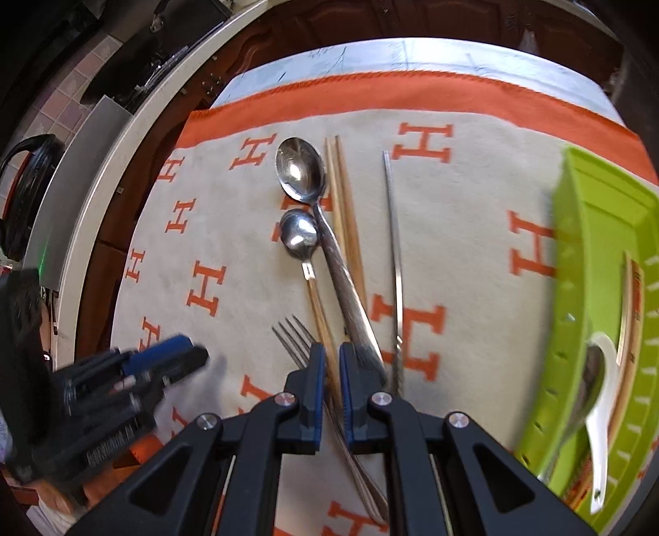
Q: How far is the point at [468, 222] from me, looking through this camera? Tell me briefly.
A: That's 5.6 inches.
Q: From the camera's point of view, is the point at [312, 210] more than 10 inches away? Yes or no?
A: no
Q: Does the camera see the point at [308, 132] from a shorter distance than the point at [449, 288]? Yes or no?
A: no
Q: In terms of distance to the camera, which is greater: the point at [402, 346] or the point at [170, 391]? Tell me briefly.
A: That's the point at [170, 391].
Q: I want to know how far the point at [253, 196] is from the camera. Tell me briefly.
A: I'd estimate 8.3 inches.
